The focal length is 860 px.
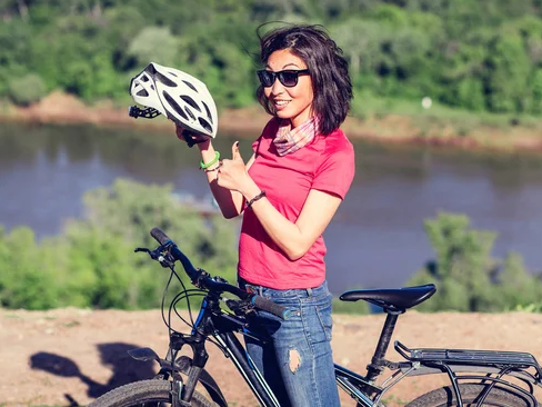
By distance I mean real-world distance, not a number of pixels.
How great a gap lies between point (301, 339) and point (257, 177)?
21.9 inches

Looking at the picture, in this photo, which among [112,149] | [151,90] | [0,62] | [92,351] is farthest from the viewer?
[0,62]

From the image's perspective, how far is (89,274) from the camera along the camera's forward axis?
1464cm

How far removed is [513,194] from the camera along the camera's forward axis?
39258 mm

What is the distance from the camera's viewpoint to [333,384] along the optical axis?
9.62 feet

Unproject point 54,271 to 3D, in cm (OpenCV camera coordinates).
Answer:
(-373, 118, 1484)

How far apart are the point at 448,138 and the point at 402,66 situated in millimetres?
9694

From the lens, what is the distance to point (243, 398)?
497 centimetres

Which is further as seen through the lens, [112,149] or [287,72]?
[112,149]

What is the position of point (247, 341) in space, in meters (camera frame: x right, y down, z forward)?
(-0.08, 0.49, 3.04)

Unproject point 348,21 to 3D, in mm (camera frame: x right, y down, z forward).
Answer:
(5910, -13908, 66065)

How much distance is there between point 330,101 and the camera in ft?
9.39

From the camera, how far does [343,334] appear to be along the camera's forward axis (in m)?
6.15

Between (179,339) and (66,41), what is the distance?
60.8m

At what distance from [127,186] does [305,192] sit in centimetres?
2341

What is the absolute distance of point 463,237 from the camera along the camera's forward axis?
70.0ft

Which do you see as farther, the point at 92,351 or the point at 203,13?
the point at 203,13

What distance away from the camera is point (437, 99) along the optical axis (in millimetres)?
56845

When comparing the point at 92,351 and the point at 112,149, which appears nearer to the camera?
the point at 92,351

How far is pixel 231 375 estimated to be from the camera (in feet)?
17.0

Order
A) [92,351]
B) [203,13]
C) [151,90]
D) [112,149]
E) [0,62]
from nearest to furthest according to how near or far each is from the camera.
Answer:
[151,90] → [92,351] → [112,149] → [0,62] → [203,13]

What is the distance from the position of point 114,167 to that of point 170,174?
2778 millimetres

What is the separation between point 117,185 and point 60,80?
1316 inches
